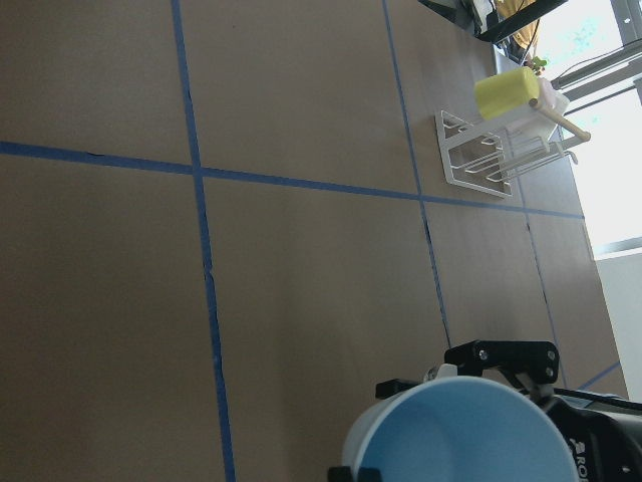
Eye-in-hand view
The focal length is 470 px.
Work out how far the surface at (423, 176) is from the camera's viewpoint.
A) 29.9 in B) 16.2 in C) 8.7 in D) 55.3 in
A
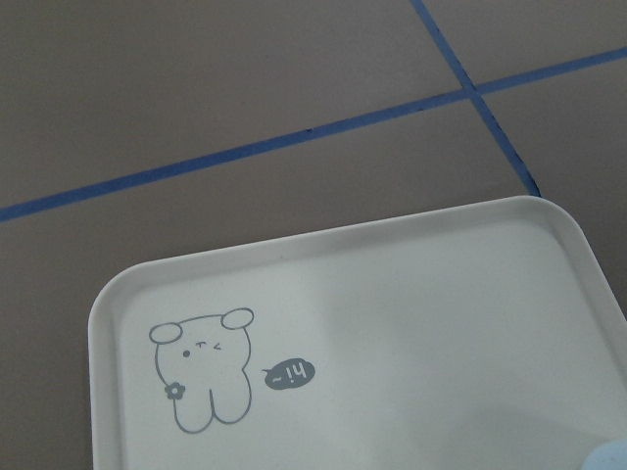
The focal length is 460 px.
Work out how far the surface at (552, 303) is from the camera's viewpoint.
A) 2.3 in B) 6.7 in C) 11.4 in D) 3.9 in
C
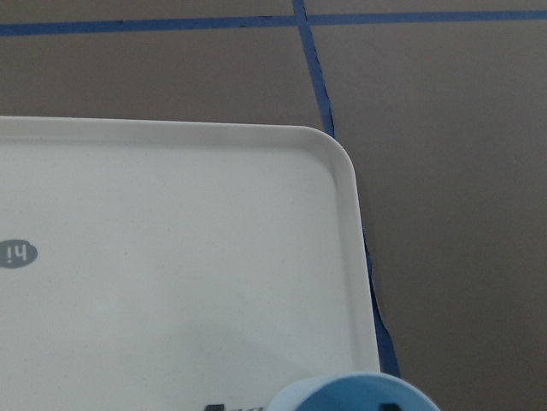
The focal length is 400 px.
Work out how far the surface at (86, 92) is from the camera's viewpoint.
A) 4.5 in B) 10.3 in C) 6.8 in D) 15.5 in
B
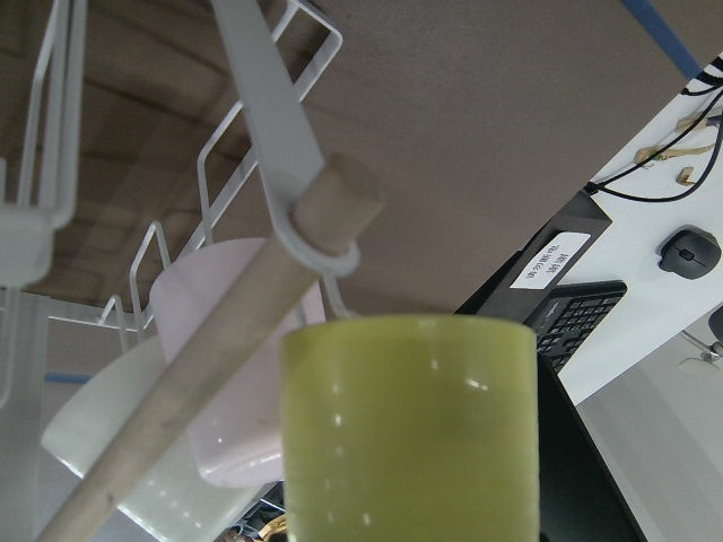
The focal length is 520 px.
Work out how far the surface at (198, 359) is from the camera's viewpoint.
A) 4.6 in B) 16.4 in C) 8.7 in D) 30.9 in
A
